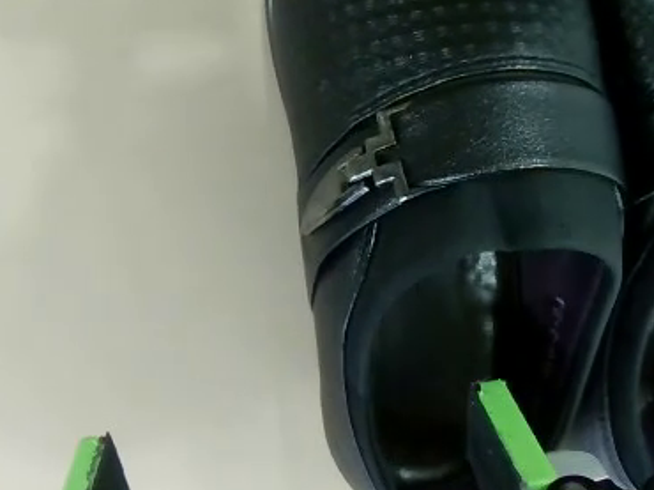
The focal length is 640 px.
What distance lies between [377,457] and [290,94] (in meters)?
0.11

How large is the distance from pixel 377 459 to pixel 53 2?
174 millimetres

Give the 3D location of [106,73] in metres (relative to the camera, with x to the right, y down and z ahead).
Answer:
(-0.072, -0.057, 0.199)

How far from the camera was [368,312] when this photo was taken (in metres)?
0.15

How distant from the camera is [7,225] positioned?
21.1cm

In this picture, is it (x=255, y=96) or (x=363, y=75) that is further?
(x=255, y=96)

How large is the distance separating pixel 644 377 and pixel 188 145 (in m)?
0.17

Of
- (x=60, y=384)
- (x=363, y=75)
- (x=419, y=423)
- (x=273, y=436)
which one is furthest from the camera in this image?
(x=273, y=436)

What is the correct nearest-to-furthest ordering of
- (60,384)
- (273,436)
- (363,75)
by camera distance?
(363,75), (60,384), (273,436)

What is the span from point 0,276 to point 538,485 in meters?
0.20

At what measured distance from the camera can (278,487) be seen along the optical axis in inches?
10.84

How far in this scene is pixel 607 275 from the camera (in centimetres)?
14.5

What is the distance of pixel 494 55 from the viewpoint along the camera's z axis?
142 millimetres

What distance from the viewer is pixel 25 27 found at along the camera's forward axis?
0.19m

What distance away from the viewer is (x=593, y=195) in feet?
0.45

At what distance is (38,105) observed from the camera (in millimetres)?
198

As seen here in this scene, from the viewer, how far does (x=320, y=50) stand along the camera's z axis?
16.8cm

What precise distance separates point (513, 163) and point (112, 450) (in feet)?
0.36

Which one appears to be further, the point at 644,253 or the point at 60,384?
the point at 60,384

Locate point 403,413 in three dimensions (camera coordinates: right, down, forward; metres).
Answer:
(0.024, 0.050, 0.188)

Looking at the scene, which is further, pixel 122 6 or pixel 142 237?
pixel 142 237

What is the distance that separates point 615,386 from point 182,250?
0.503 feet

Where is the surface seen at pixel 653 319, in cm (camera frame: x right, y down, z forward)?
(9.3, 2.1, 16.6)
